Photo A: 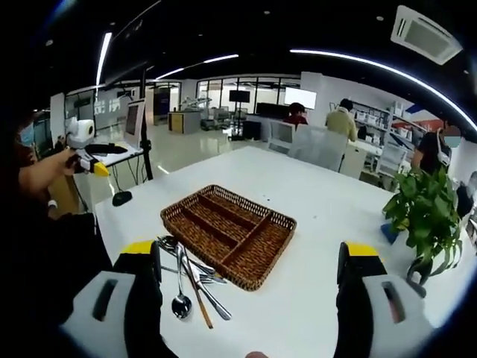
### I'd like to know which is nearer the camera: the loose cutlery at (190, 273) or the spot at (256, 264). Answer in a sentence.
In the comparison between the loose cutlery at (190, 273) and the spot at (256, 264), the closer to the camera is the loose cutlery at (190, 273).

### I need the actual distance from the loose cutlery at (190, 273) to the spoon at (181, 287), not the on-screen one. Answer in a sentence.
A straight line from the loose cutlery at (190, 273) to the spoon at (181, 287) would be 45 millimeters long.

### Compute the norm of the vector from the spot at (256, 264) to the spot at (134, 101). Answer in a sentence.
As the crow flies, the spot at (256, 264) to the spot at (134, 101) is 940 millimeters.

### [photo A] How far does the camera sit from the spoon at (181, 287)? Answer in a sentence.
The spoon at (181, 287) appears at a camera distance of 269 millimeters.

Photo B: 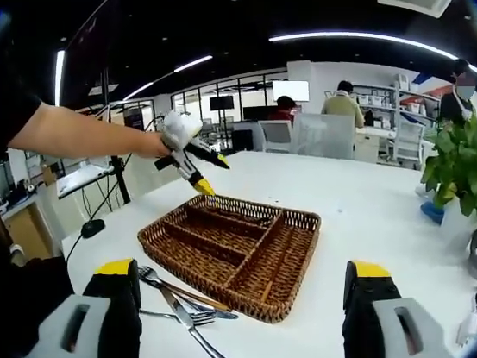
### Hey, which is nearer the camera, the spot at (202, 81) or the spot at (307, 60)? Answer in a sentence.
In the comparison between the spot at (202, 81) and the spot at (307, 60), the closer to the camera is the spot at (307, 60).

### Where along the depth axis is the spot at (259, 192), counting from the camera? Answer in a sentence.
Along the camera's viewing axis, the spot at (259, 192) is 647 millimeters out.

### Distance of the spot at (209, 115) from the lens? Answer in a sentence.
From the viewpoint of this photo, the spot at (209, 115) is 5918 millimeters away.

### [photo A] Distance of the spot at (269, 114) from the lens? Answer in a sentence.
The image puts the spot at (269, 114) at a depth of 4818 millimeters.

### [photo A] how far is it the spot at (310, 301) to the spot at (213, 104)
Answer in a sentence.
The 3D distance between the spot at (310, 301) and the spot at (213, 104) comes to 6555 millimeters.

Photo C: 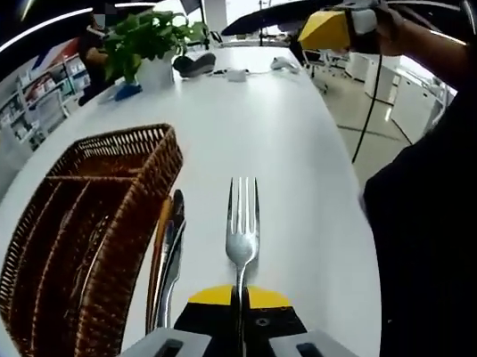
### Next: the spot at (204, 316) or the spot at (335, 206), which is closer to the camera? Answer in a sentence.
Between the spot at (204, 316) and the spot at (335, 206), the one that comes first in depth is the spot at (204, 316).

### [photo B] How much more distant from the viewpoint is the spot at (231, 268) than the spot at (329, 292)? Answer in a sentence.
Relative to the spot at (329, 292), the spot at (231, 268) is further back by 78 millimeters.

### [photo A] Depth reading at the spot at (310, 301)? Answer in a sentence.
The distance between the lens and the spot at (310, 301) is 255 millimeters.

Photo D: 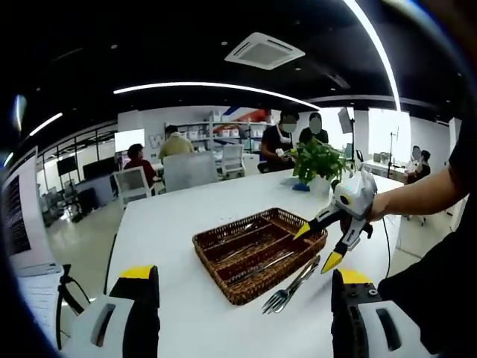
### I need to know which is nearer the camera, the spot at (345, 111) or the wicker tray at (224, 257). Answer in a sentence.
When the spot at (345, 111) and the wicker tray at (224, 257) are compared by distance to the camera, the closer is the wicker tray at (224, 257).

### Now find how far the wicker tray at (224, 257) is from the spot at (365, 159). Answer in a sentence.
The vector from the spot at (365, 159) to the wicker tray at (224, 257) has a length of 5425 millimeters.

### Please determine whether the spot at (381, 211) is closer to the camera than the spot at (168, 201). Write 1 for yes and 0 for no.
1

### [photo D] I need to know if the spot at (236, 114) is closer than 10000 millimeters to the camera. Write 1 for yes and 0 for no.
1

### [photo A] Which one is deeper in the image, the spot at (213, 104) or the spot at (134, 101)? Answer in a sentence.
From the camera's viewpoint, the farther of the spot at (134, 101) and the spot at (213, 104) is the spot at (213, 104).

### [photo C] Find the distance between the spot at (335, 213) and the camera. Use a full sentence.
The distance from the camera to the spot at (335, 213) comes out to 176 millimeters.

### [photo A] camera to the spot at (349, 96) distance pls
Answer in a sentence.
From the lens, the spot at (349, 96) is about 3777 millimeters away.

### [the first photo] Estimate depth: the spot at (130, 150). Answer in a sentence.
Looking through the camera, the spot at (130, 150) is about 615 millimeters away.

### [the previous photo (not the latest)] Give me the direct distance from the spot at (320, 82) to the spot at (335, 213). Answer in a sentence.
The straight-line distance between the spot at (320, 82) and the spot at (335, 213) is 3131 millimeters.

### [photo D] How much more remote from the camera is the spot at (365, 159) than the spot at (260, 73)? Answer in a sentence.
Compared with the spot at (260, 73), the spot at (365, 159) is farther from the lens by 1029 millimeters.

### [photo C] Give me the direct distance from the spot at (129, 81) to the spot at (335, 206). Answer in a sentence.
The 3D distance between the spot at (129, 81) and the spot at (335, 206) comes to 691 millimeters.

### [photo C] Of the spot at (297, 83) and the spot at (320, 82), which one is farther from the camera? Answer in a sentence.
Looking at the spot at (320, 82) and the spot at (297, 83), the one further back is the spot at (320, 82).

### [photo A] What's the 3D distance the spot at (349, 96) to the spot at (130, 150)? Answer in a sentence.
The spot at (130, 150) lies at a distance from the spot at (349, 96) of about 5482 millimeters.

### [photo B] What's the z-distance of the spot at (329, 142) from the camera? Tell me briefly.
The depth of the spot at (329, 142) is 1111 millimeters.

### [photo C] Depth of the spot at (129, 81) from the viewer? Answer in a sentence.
The distance from the camera to the spot at (129, 81) is 509 millimeters.

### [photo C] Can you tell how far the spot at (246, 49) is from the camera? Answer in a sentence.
The spot at (246, 49) has a depth from the camera of 1194 millimeters.

